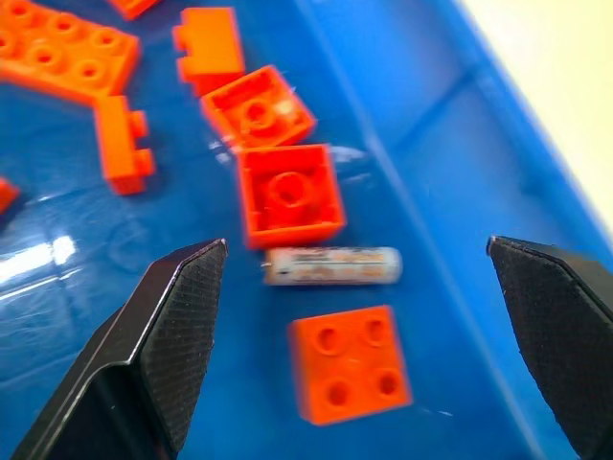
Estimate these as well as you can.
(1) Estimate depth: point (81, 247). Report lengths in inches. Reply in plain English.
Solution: Point (81, 247) appears at a camera distance of 5.0 inches.
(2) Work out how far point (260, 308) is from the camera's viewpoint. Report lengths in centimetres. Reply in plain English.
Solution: Measured from the camera, point (260, 308) is 12.8 centimetres away.
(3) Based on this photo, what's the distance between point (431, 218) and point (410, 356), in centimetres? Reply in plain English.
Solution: Point (410, 356) lies at a distance from point (431, 218) of about 5.2 centimetres.
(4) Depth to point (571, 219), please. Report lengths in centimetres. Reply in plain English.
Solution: Point (571, 219) is at a depth of 14.5 centimetres.
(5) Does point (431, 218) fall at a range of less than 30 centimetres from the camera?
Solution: Yep.
